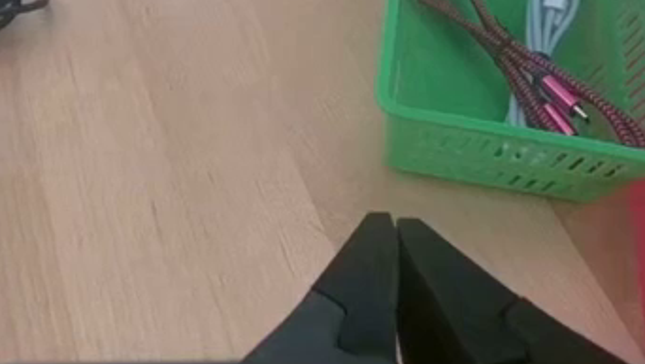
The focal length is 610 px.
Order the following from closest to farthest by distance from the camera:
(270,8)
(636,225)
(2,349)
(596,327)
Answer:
(2,349), (596,327), (636,225), (270,8)

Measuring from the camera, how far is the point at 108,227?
8.88 inches

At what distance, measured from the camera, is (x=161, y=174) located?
239 millimetres

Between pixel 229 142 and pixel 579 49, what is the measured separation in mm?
167

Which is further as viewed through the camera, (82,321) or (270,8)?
(270,8)

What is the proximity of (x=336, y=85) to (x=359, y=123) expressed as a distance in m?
0.022

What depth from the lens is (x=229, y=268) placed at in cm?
22.2

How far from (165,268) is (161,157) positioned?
4.7 centimetres

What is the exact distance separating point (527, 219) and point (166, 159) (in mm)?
146

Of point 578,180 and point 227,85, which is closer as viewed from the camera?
point 578,180

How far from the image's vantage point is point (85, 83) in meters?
0.256

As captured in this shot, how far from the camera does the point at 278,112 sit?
0.259 metres

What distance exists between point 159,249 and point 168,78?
80mm

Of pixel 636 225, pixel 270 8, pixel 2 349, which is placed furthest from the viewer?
pixel 270 8

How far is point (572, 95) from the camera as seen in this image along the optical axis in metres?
0.241

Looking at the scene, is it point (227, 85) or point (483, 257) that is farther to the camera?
point (227, 85)

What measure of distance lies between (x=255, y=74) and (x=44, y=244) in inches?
4.28

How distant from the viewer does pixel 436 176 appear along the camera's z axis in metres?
0.246

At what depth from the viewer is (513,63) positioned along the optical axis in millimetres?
260

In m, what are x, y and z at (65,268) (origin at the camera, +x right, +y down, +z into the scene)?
(-0.089, 0.030, 0.216)

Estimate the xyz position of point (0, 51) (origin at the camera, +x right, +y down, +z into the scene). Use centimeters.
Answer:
(-13.6, -5.5, 26.0)

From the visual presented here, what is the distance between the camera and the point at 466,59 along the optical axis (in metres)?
0.283

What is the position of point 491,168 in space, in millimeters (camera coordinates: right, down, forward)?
(65, -5, 232)
